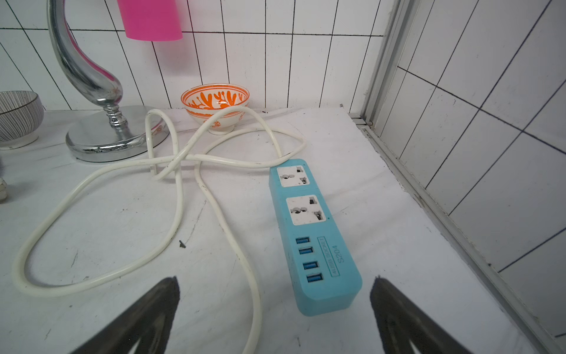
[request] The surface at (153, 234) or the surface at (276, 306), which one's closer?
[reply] The surface at (276, 306).
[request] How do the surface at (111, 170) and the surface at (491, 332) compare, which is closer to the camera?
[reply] The surface at (491, 332).
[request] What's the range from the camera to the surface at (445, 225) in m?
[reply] 0.270 meters.
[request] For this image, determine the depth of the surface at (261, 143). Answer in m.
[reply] 0.334 meters.
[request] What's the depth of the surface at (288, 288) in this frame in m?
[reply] 0.172 meters.
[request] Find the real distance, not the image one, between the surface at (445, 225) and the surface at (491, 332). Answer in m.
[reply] 0.143 meters.
